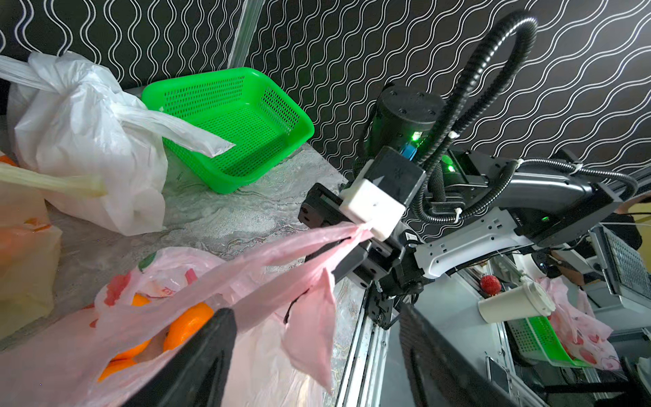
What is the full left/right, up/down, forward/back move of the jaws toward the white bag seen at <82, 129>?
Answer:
0.278 m left, 0.030 m up and 0.206 m forward
